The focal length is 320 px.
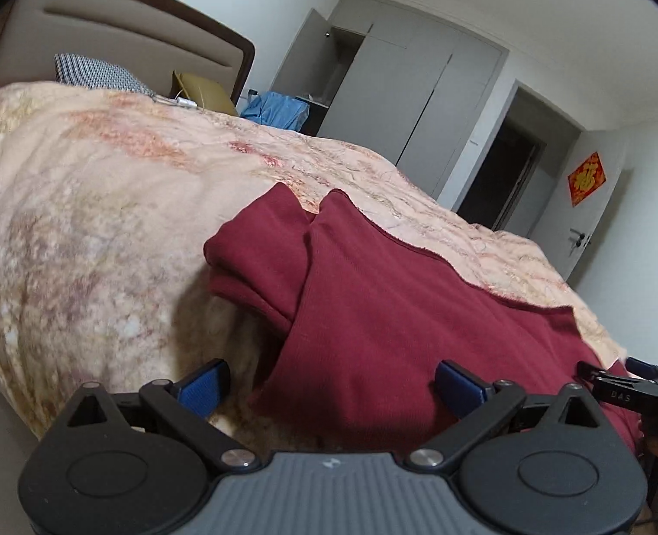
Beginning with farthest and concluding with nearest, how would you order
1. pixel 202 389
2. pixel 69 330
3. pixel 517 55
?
1. pixel 517 55
2. pixel 69 330
3. pixel 202 389

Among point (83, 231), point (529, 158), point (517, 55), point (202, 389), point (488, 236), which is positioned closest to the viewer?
point (202, 389)

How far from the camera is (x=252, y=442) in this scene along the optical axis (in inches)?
4.66

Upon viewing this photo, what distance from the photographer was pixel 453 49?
91.65 inches

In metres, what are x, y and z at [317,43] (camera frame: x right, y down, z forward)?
(-0.122, -2.277, 2.659)

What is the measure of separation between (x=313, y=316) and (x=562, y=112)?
337.9cm

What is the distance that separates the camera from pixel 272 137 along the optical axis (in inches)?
36.63

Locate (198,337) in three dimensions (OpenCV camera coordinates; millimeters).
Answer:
(-64, 33, 144)

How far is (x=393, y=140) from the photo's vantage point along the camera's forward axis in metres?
2.737

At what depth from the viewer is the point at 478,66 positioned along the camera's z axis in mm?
2312

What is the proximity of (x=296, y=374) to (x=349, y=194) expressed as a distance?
47.8cm

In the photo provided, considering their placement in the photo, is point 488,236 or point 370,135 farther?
point 370,135

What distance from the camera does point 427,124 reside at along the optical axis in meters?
2.613

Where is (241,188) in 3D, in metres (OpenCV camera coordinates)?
(-0.081, -0.074, 0.285)

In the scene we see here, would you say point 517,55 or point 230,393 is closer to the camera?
point 230,393

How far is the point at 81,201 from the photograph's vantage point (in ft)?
0.586

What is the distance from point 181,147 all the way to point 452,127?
277.8 centimetres

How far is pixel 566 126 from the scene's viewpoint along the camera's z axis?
248.2cm

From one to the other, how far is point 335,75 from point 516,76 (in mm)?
2006

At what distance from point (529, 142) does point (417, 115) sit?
2199 millimetres

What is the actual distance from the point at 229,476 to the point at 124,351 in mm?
105

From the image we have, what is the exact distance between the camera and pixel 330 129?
9.403ft

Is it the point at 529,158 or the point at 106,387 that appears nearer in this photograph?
the point at 106,387
